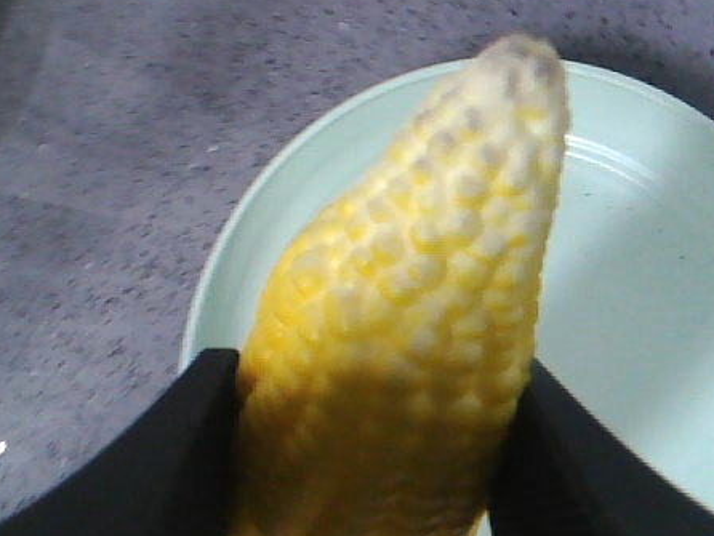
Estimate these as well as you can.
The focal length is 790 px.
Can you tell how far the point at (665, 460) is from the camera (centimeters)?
21.2 cm
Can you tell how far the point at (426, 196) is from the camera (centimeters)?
8.9 cm
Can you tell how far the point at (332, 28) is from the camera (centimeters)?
28.5 cm
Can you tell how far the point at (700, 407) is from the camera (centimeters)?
20.8 cm
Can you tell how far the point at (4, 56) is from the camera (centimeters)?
36.4 cm
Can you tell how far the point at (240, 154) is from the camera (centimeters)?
29.6 cm
